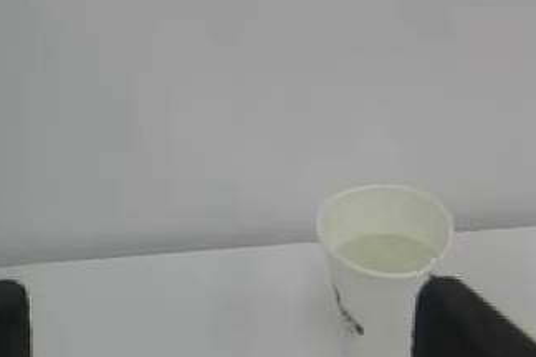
* **the white paper cup left or right of hand:** Right
